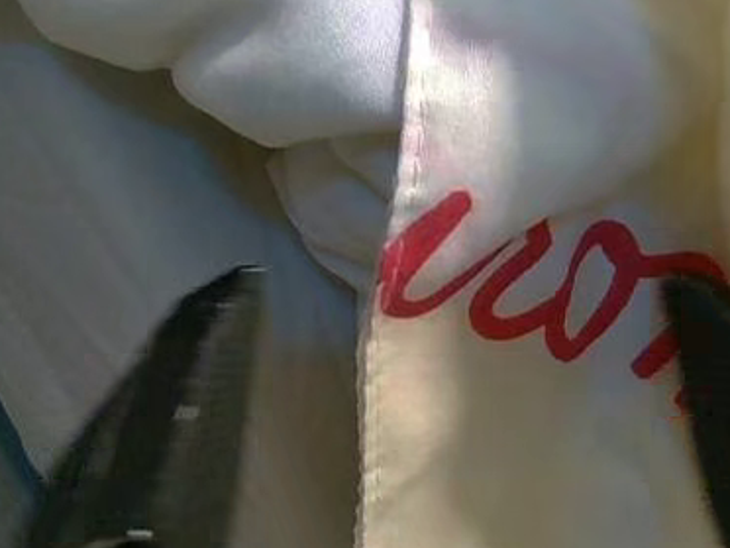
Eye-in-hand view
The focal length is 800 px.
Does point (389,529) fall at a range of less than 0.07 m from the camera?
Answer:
No
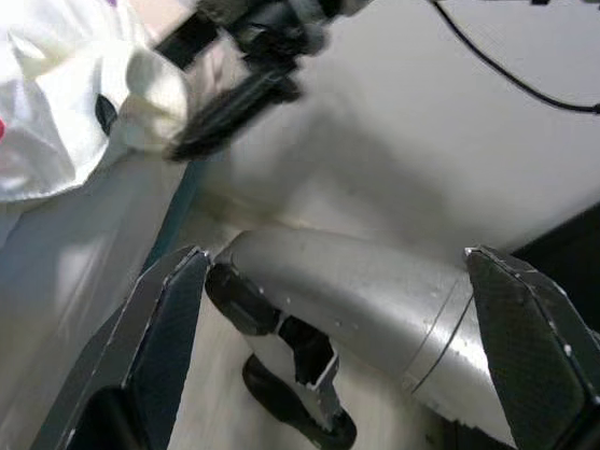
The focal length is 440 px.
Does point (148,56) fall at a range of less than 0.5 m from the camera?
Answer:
Yes
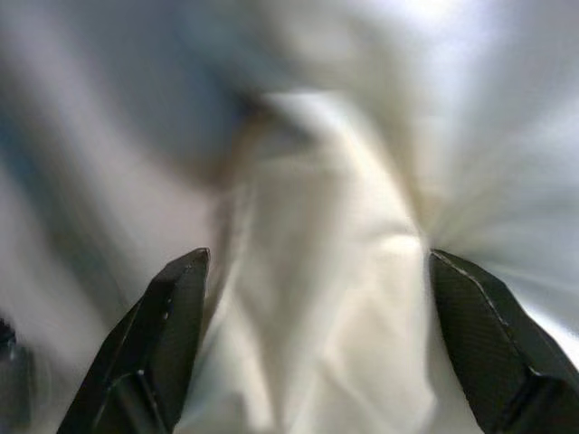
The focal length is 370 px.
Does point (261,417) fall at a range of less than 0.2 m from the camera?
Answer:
Yes
